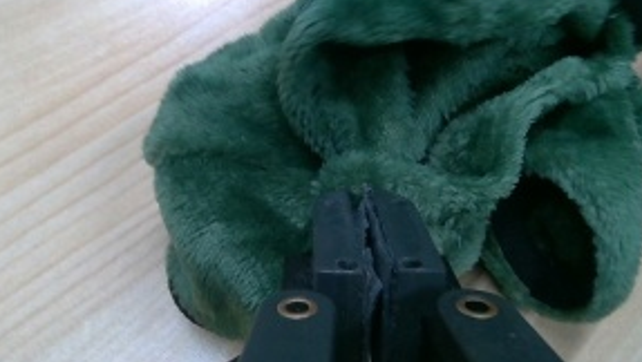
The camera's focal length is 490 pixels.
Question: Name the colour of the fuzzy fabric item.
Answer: The fuzzy fabric item is dark green.

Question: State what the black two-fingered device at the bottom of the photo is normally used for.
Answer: It is a gripper, normally used for grasping and holding objects.

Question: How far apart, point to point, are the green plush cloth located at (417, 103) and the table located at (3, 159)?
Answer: The segment joining the green plush cloth located at (417, 103) and the table located at (3, 159) has a length of 142 mm.

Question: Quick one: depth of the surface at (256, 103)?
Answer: Along the camera's viewing axis, the surface at (256, 103) is 132 mm out.

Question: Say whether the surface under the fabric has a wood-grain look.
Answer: Yes, the surface has a light wood-grain look.

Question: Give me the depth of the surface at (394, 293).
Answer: In camera coordinates, the surface at (394, 293) has a depth of 74 mm.

